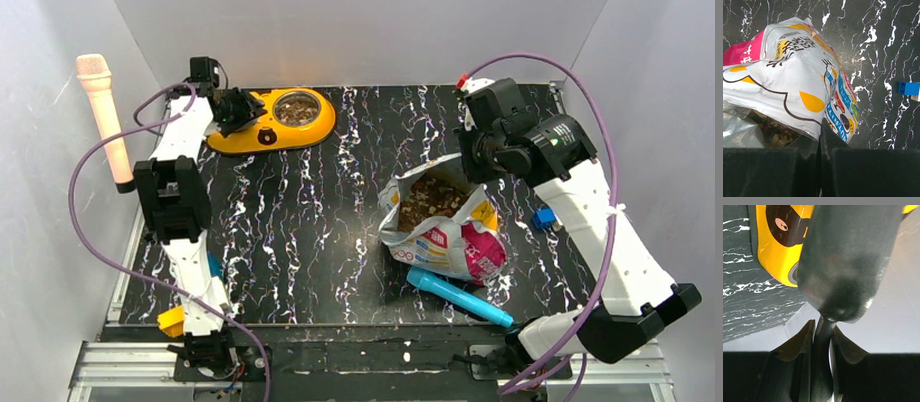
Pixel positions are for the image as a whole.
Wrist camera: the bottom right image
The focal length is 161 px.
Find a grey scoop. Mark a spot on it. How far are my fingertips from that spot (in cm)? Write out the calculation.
Where the fingertips would meet: pixel (821, 324), depth ≈ 14.9 cm
Grey scoop: pixel (847, 258), depth ≈ 8.5 cm
Forward = object depth - fingertip depth = 8.5 - 14.9 = -6.4 cm
Right of the fingertips ≈ 1.4 cm
Down from the fingertips ≈ -4.3 cm
Straight-line distance = √(forward² + right² + down²) = √((-6.4)² + 1.4² + (-4.3)²) = 7.8 cm
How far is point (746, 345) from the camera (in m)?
0.85
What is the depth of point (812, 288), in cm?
9.9
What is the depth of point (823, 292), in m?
0.10
